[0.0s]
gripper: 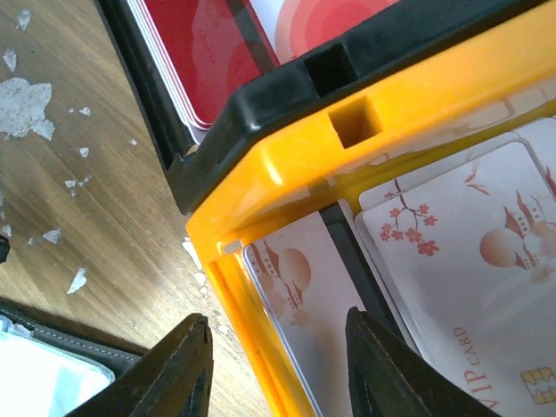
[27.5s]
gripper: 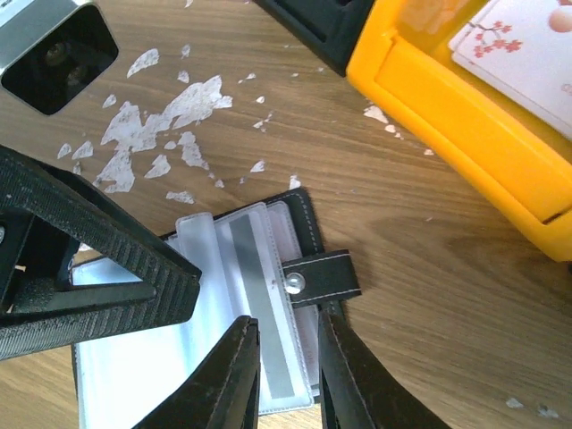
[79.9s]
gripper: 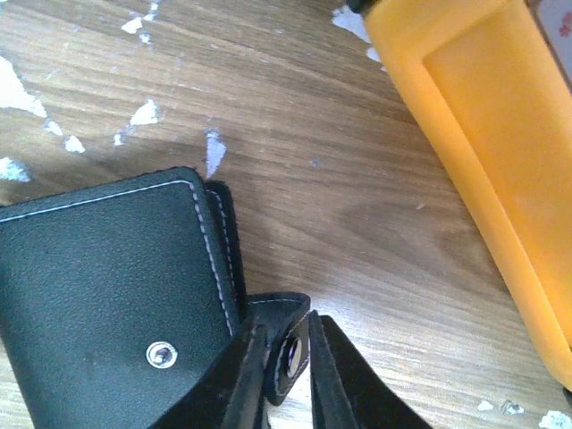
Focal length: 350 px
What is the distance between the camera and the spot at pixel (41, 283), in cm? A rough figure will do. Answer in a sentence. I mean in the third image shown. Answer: The distance between the lens and the spot at pixel (41, 283) is 10 centimetres.
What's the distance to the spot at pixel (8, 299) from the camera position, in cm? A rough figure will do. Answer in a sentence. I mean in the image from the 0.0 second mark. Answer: Along the camera's viewing axis, the spot at pixel (8, 299) is 17 centimetres out.
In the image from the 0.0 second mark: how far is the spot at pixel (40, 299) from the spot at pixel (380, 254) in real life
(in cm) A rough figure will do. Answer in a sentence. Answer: Taking depth into account, the spot at pixel (380, 254) and the spot at pixel (40, 299) are 16 centimetres apart.
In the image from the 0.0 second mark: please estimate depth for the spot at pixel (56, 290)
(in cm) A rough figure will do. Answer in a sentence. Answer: The camera is separated from the spot at pixel (56, 290) by 16 centimetres.
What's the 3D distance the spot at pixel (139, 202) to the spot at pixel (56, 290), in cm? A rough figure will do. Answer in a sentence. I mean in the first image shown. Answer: Taking depth into account, the spot at pixel (139, 202) and the spot at pixel (56, 290) are 6 centimetres apart.
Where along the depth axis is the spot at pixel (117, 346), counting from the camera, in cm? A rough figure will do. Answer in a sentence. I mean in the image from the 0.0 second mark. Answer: The camera sees the spot at pixel (117, 346) at a depth of 15 centimetres.
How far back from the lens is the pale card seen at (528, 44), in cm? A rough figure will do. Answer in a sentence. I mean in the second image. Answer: The pale card seen at (528, 44) appears at a camera distance of 16 centimetres.
